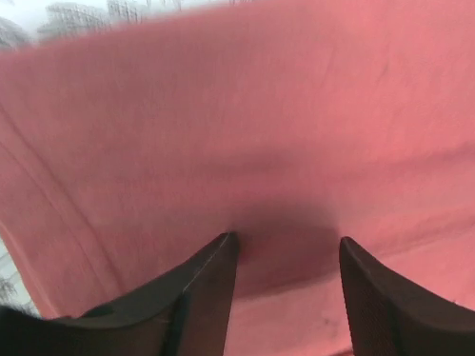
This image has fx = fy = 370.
fingertips → the red cloth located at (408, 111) (centimetres): 7.0
